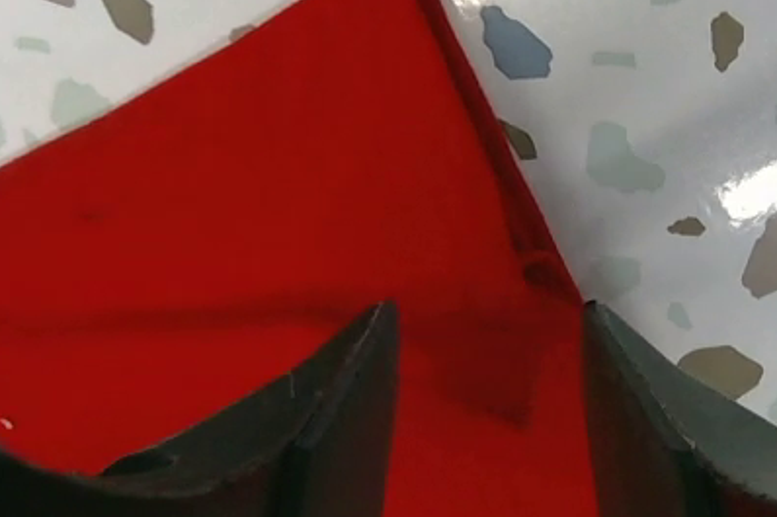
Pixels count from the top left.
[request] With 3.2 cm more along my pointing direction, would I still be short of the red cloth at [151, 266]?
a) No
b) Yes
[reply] b)
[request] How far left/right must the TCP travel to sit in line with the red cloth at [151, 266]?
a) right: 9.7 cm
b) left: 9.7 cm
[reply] b)
